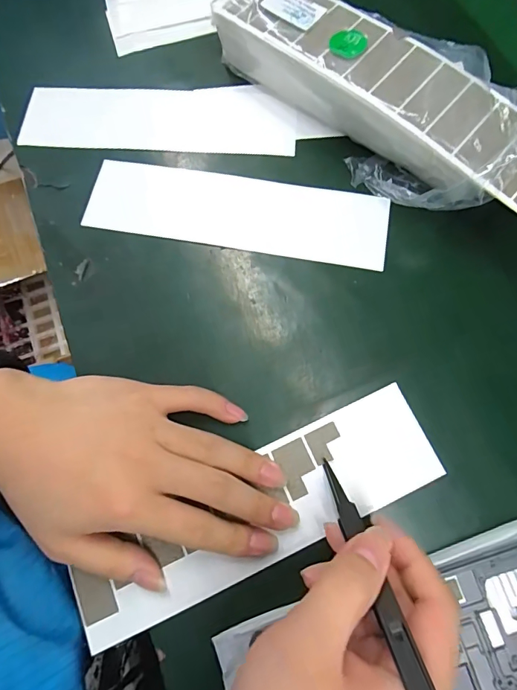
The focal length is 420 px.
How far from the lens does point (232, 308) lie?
0.926ft

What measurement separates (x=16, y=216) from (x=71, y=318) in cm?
69.1

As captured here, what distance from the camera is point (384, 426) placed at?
10.12 inches

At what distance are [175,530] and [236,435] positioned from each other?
61 millimetres

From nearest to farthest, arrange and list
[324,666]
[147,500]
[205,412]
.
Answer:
[324,666]
[147,500]
[205,412]

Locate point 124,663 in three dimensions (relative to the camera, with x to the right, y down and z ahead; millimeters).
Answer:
(-98, 231, 329)

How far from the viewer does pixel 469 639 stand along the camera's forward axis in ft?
0.749

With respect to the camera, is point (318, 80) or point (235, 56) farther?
point (235, 56)

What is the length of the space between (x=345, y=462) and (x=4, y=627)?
18.9cm

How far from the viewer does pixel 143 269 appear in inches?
11.38

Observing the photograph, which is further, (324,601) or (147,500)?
(147,500)

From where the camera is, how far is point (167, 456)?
0.755 ft

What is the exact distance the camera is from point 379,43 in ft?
0.854

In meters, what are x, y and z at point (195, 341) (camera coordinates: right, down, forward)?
(-0.042, -0.004, 0.278)

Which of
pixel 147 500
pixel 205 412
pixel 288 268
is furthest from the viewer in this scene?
pixel 288 268

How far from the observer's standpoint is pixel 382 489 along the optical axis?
0.248 m

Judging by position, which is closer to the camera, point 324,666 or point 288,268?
point 324,666

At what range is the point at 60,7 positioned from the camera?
13.72 inches

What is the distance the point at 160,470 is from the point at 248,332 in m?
0.101

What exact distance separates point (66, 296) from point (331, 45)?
247 mm

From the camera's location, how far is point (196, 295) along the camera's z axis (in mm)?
287

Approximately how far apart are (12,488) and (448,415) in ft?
0.808

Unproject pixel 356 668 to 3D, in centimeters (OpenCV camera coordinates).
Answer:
(3.7, 12.2, 17.0)
